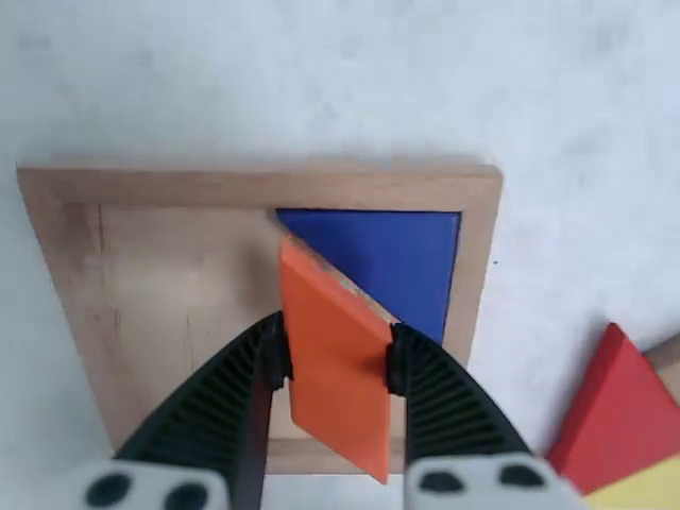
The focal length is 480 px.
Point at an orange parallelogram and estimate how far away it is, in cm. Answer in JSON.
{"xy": [335, 367], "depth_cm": 12.4}
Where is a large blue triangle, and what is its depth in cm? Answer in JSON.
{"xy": [393, 260], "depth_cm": 13.8}
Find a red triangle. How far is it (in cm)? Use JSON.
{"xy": [616, 408], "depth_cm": 17.2}
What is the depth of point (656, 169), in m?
0.133
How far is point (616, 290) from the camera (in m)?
0.157
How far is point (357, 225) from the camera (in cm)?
13.2
